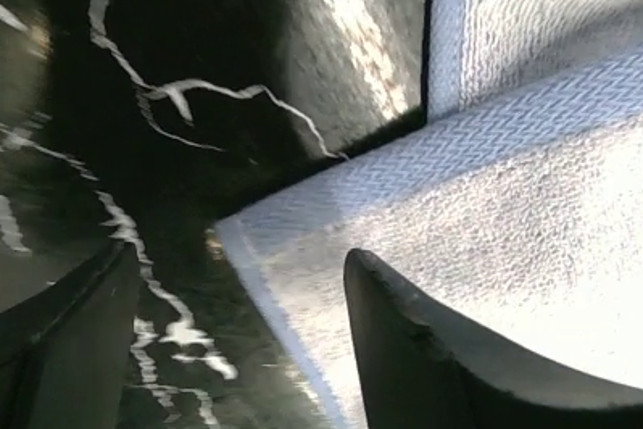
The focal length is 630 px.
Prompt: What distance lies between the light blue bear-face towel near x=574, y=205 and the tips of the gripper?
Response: 8.2 centimeters, roughly.

